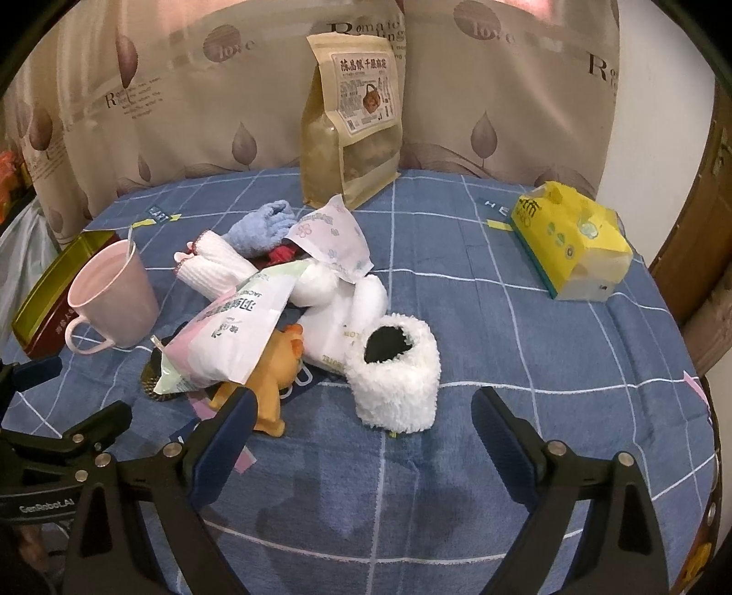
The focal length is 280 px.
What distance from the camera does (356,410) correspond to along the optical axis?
0.583 ft

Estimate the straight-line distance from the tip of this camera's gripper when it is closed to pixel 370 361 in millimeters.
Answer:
34

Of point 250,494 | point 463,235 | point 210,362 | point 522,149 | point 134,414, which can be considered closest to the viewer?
point 210,362

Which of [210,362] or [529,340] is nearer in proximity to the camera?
[210,362]

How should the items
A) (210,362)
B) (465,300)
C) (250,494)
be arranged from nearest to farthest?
(210,362)
(250,494)
(465,300)

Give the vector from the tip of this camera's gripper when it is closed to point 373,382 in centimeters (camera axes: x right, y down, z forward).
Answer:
(0.3, 0.4, 2.6)

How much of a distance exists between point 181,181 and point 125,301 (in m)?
0.439

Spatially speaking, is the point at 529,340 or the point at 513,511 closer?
the point at 513,511

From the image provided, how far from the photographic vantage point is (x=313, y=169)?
0.328 metres

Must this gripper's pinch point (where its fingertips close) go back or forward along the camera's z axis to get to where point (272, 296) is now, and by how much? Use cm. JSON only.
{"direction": "forward", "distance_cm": 2.2}

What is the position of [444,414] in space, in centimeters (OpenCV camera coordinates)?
(5.6, 7.3, 18.3)

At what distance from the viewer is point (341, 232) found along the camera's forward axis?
240 mm

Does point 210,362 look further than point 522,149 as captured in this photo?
No

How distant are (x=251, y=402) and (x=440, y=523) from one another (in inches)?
5.24

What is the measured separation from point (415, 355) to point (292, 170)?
44.1cm

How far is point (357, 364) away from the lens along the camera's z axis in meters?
0.159

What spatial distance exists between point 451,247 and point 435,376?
0.194 meters

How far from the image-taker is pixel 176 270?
19.2 centimetres

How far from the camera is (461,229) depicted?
336 mm

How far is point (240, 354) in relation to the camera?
0.402 ft

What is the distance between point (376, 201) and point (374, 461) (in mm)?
334

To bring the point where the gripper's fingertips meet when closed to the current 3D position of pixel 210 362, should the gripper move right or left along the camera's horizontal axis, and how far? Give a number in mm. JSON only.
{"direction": "left", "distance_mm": 78}

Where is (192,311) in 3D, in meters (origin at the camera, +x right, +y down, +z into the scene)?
(-0.174, 0.001, 0.246)

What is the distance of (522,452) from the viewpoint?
66 mm

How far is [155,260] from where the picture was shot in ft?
1.009

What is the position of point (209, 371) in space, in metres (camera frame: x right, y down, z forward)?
(-0.078, 0.031, 0.124)

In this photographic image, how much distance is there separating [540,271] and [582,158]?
1.077ft
